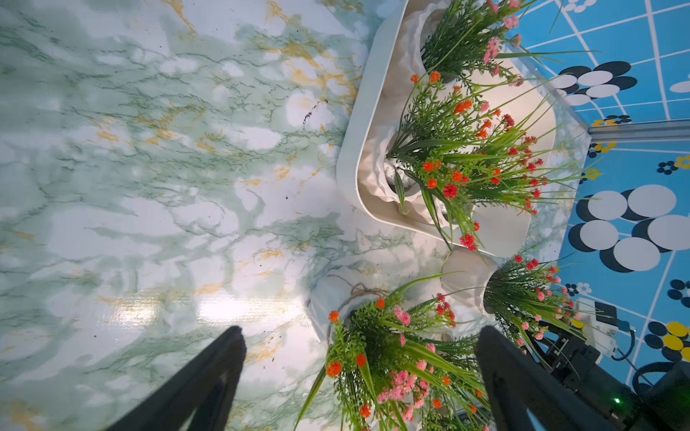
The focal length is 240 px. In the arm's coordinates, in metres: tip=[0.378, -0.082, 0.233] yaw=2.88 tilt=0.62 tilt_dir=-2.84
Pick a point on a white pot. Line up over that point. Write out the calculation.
White pot: pixel (478, 267)
Spot straight below the gripper: (259, 224)
Gap right in the image ≈ 0.330 m
Gap up in the image ≈ -0.098 m
Image right, in the arm's axes = (cos(yaw), sin(yaw)) = (cos(2.88), sin(2.88)) = (-0.966, 0.259)
Image up, in the arm's axes = (-sin(yaw), cos(yaw)) = (-0.259, -0.966)
Move = gap right × image right + gap up × image up = 0.330 × (-0.966, 0.259) + (-0.098) × (-0.259, -0.966) = (-0.293, 0.180) m
Goal = tip + move = (0.378, -0.082) + (-0.293, 0.180) = (0.085, 0.098) m
Length of the move = √((-0.293)² + 0.180²) = 0.344 m
Lined up before moving (within 0.02 m)? 0.344 ≥ 0.02, so no
